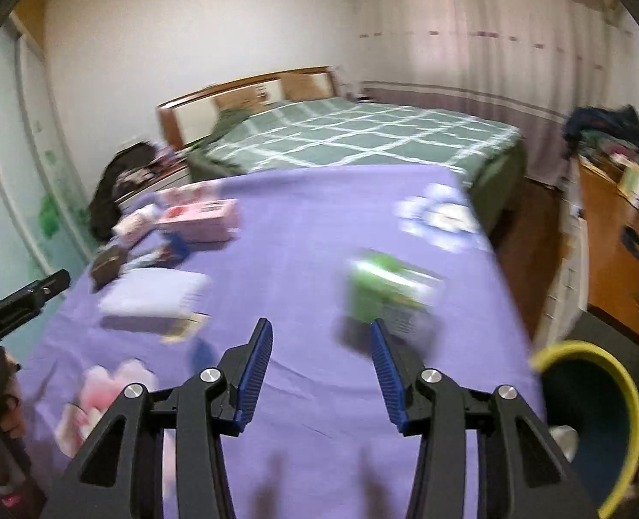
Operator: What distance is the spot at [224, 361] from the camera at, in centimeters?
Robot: 8.5 centimeters
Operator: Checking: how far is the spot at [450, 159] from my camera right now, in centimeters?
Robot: 87.2 centimeters
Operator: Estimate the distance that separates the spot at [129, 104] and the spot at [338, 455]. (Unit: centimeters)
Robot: 247.3 centimeters
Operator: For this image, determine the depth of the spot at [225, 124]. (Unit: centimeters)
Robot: 177.3 centimeters
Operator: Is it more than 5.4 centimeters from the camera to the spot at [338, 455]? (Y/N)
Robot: Y
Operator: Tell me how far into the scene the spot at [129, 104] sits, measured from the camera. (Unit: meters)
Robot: 1.458 meters
